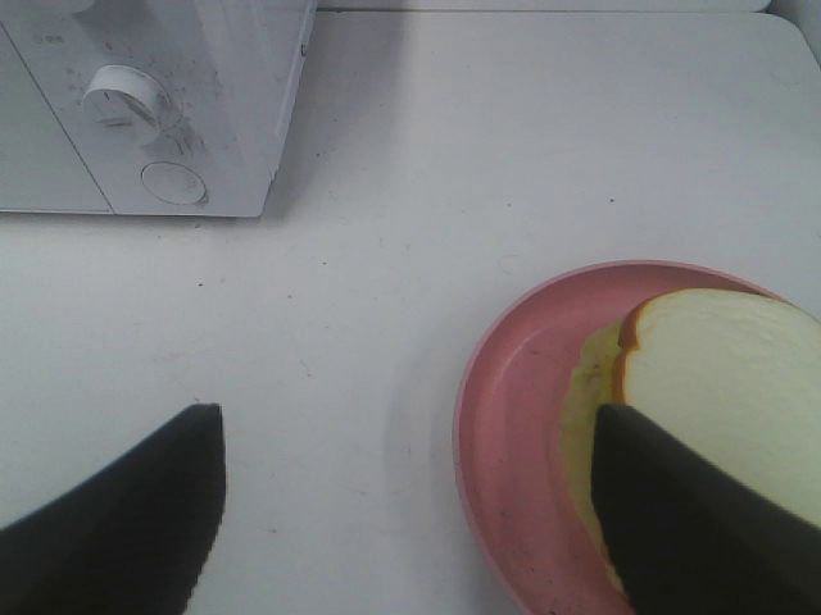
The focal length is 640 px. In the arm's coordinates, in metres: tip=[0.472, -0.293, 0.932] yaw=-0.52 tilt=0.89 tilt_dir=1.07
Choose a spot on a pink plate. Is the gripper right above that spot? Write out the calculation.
Pink plate: at (543, 556)
Going straight down, the gripper lands at: (409, 572)
Error right in the image ≈ 0.060 m
Error up in the image ≈ 0.006 m
Image right, in the arm's axes = (cos(yaw), sin(yaw)) = (cos(-0.52), sin(-0.52)) = (0.868, -0.497)
Image up, in the arm's axes = (-sin(yaw), cos(yaw)) = (0.497, 0.868)
Move = error right × image right + error up × image up = 0.060 × (0.868, -0.497) + 0.006 × (0.497, 0.868) = (0.055, -0.025) m
New position = tip + move = (0.472, -0.293) + (0.055, -0.025) = (0.527, -0.318) m
Length of the move = √(0.055² + (-0.025)²) = 0.060 m
Lined up (within 0.02 m)? 0.060 ≥ 0.02, so no
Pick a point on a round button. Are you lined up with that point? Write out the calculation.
Round button: at (172, 182)
Going straight down, the gripper lands at: (409, 572)
Error right in the image ≈ -0.136 m
Error up in the image ≈ 0.206 m
Image right, in the arm's axes = (cos(yaw), sin(yaw)) = (cos(-0.52), sin(-0.52)) = (0.868, -0.497)
Image up, in the arm's axes = (-sin(yaw), cos(yaw)) = (0.497, 0.868)
Move = error right × image right + error up × image up = -0.136 × (0.868, -0.497) + 0.206 × (0.497, 0.868) = (-0.016, 0.246) m
New position = tip + move = (0.472, -0.293) + (-0.016, 0.246) = (0.456, -0.047) m
Length of the move = √((-0.016)² + 0.246²) = 0.247 m
Lined up (within 0.02 m)? 0.247 ≥ 0.02, so no
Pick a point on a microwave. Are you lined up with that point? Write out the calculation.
Microwave: at (146, 108)
Going straight down, the gripper lands at: (409, 572)
Error right in the image ≈ -0.123 m
Error up in the image ≈ 0.193 m
Image right, in the arm's axes = (cos(yaw), sin(yaw)) = (cos(-0.52), sin(-0.52)) = (0.868, -0.497)
Image up, in the arm's axes = (-sin(yaw), cos(yaw)) = (0.497, 0.868)
Move = error right × image right + error up × image up = -0.123 × (0.868, -0.497) + 0.193 × (0.497, 0.868) = (-0.011, 0.229) m
New position = tip + move = (0.472, -0.293) + (-0.011, 0.229) = (0.461, -0.064) m
Length of the move = √((-0.011)² + 0.229²) = 0.229 m
Lined up (within 0.02 m)? 0.229 ≥ 0.02, so no
